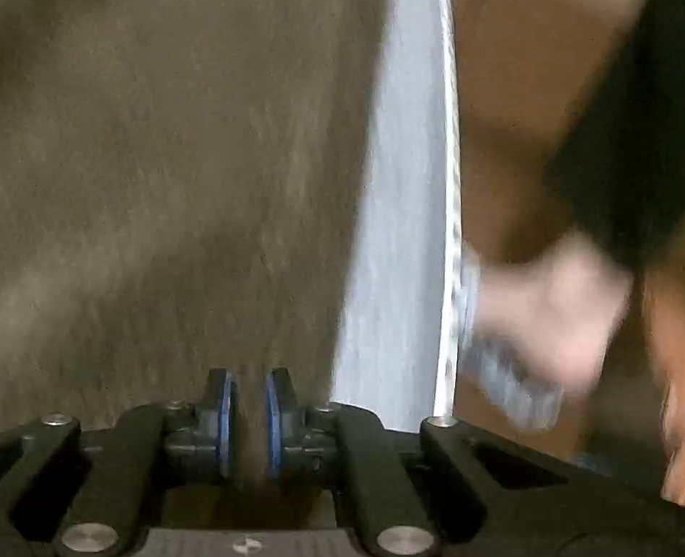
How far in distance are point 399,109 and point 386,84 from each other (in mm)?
18

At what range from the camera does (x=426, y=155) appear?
23.8 cm

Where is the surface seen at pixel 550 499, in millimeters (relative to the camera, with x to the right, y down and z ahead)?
(33, 34, 74)

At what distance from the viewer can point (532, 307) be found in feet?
1.86

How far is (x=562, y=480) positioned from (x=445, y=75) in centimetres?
23.9

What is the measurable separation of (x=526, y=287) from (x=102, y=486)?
1.839 ft

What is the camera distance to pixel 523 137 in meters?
0.93

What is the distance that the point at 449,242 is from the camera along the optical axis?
217mm

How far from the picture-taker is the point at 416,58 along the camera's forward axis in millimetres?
273

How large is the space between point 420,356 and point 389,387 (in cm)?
1.7

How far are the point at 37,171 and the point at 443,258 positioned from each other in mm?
162

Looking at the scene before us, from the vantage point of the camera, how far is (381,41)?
27.2 cm

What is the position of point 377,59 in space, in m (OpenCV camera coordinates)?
(0.021, -0.113, 0.263)

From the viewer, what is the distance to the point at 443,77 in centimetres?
27.1

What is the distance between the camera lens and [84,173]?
0.593ft

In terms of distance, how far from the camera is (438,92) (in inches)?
10.33

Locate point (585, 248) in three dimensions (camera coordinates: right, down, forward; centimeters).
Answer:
(24.8, -2.8, 50.6)
